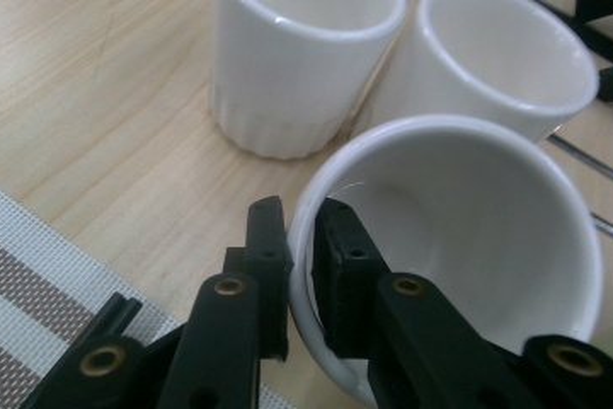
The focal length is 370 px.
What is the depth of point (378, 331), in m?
0.07
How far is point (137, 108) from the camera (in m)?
0.17
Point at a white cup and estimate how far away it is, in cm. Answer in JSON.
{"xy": [298, 46], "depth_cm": 10.7}
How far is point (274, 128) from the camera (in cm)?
14.2
